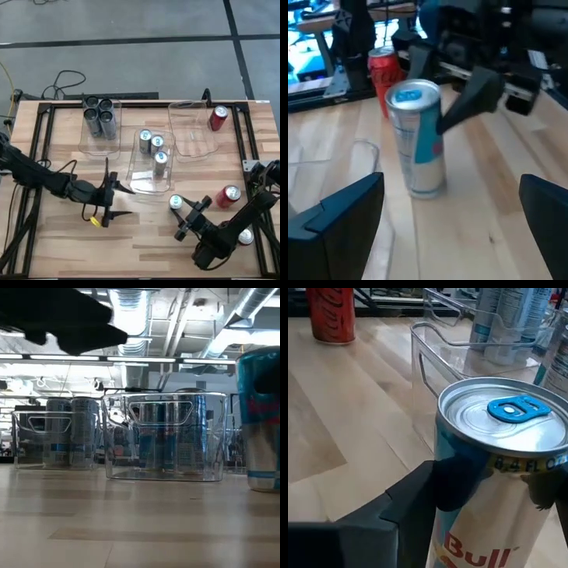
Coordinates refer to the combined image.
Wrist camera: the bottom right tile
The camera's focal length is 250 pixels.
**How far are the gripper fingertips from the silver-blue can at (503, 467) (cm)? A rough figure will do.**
4

